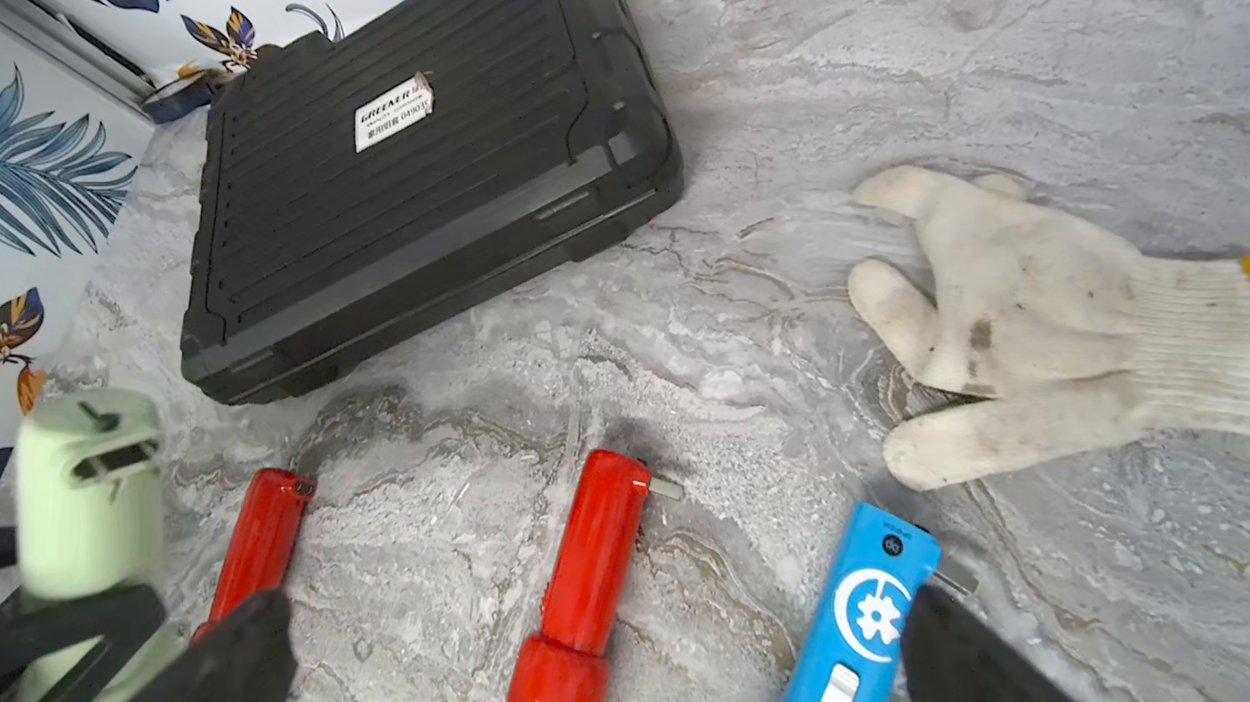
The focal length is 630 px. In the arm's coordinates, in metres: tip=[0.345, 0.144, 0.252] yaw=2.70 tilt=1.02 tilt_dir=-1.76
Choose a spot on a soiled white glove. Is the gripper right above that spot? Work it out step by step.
Soiled white glove: at (1061, 324)
Spot straight below the gripper: (798, 639)
Gap right in the picture ≈ 0.135 m
Gap up in the picture ≈ 0.119 m
Picture right, in the arm's axes = (cos(yaw), sin(yaw)) = (cos(2.70), sin(2.70)) = (-0.904, 0.427)
Picture up, in the arm's axes = (-sin(yaw), cos(yaw)) = (-0.427, -0.904)
Move = gap right · picture right + gap up · picture up = 0.135 · (-0.904, 0.427) + 0.119 · (-0.427, -0.904) = (-0.173, -0.050) m
Goal = tip + move = (0.345, 0.144) + (-0.173, -0.050) = (0.172, 0.094) m
Distance to move = √((-0.173)² + (-0.050)²) = 0.180 m
Lined up (within 0.02 m)? 0.180 ≥ 0.02, so no
